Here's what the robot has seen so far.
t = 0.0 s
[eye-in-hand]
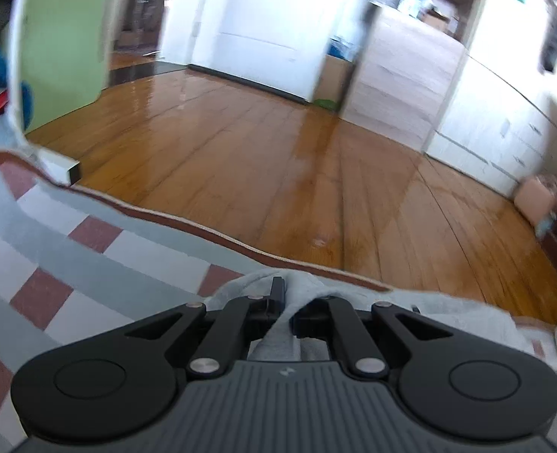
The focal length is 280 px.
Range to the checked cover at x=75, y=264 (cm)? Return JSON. {"answer_cm": 29.2}
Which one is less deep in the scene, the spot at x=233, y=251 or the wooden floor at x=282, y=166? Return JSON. {"answer": "spot at x=233, y=251"}
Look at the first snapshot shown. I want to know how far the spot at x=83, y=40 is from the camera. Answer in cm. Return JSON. {"answer_cm": 50.3}
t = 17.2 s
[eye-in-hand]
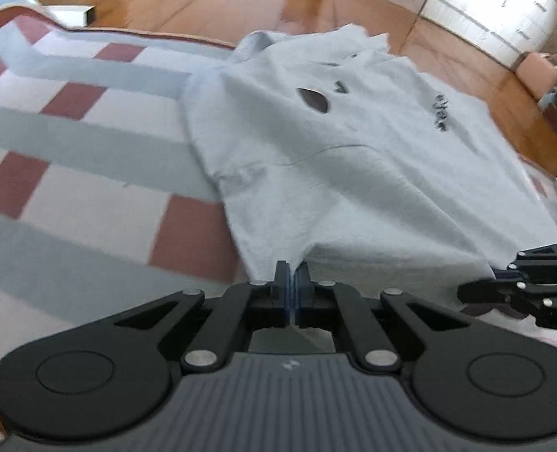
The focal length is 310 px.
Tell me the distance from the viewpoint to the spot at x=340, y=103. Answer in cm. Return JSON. {"answer_cm": 37.5}
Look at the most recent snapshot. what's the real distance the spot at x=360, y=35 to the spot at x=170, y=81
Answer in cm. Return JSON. {"answer_cm": 41.9}
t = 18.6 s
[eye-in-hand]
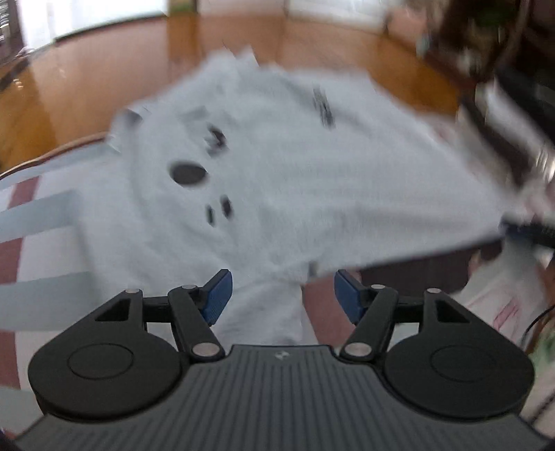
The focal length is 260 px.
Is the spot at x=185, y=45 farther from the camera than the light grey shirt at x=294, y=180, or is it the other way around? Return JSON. {"answer": "spot at x=185, y=45"}
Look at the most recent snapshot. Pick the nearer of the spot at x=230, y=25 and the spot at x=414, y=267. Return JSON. {"answer": "spot at x=414, y=267"}
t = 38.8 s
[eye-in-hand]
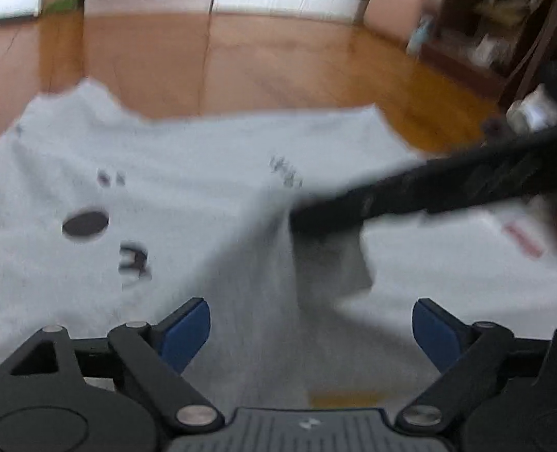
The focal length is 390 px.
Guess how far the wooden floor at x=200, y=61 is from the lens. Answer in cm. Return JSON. {"answer_cm": 74.9}
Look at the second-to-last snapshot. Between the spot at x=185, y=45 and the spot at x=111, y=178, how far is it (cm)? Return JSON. {"answer_cm": 59.1}
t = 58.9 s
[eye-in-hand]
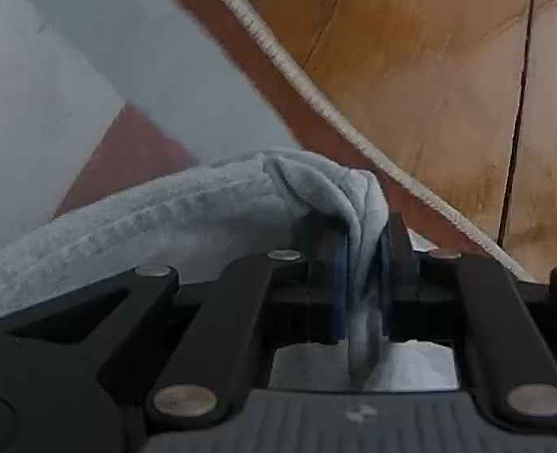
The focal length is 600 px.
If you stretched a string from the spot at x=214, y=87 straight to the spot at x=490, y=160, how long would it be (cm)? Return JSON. {"answer_cm": 14.5}
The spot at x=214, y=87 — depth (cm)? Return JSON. {"answer_cm": 16.2}
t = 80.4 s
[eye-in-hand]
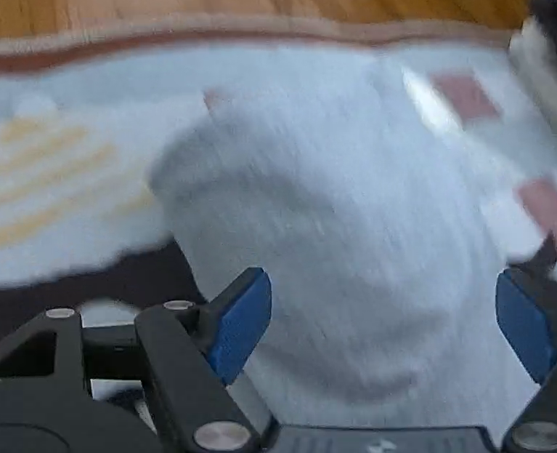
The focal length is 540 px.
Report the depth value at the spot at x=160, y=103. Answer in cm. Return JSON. {"answer_cm": 28.8}
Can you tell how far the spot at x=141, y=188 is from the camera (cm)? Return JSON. {"answer_cm": 25.5}
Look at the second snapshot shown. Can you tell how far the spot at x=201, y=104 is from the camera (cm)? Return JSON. {"answer_cm": 30.7}
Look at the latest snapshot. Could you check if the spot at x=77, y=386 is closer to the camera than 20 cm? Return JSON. {"answer": true}
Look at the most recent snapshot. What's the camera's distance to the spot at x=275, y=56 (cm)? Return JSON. {"answer_cm": 34.6}
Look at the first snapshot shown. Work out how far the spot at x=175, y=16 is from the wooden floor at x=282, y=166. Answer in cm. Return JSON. {"answer_cm": 125.2}
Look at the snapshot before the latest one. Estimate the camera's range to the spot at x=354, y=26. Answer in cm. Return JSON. {"answer_cm": 20.8}
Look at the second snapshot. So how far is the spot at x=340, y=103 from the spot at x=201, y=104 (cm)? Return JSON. {"answer_cm": 18.2}
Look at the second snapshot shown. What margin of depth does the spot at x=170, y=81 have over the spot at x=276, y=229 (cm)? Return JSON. {"answer_cm": 10.7}
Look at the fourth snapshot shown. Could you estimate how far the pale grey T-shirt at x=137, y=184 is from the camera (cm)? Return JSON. {"answer_cm": 37.9}
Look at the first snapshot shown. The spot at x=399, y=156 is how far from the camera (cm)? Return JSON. {"answer_cm": 101.1}
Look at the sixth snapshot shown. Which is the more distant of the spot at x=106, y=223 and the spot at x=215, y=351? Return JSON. {"answer": "spot at x=106, y=223"}
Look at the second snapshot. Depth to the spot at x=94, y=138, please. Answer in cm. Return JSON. {"answer_cm": 26.3}
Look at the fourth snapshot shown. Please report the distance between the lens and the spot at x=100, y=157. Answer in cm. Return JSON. {"answer_cm": 40.2}
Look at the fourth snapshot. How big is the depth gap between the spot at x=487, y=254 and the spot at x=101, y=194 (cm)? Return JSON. {"answer_cm": 5.6}
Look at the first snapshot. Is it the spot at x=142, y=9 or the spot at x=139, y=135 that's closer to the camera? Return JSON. {"answer": "spot at x=139, y=135"}
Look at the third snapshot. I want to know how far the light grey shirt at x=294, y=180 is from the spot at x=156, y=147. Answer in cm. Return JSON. {"answer_cm": 19.1}
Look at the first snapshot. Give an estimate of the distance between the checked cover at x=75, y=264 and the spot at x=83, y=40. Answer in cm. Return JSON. {"answer_cm": 65.6}
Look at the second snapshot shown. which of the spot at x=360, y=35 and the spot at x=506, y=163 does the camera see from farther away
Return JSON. {"answer": "spot at x=360, y=35"}
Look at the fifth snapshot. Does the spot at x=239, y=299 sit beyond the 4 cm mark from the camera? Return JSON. {"answer": true}
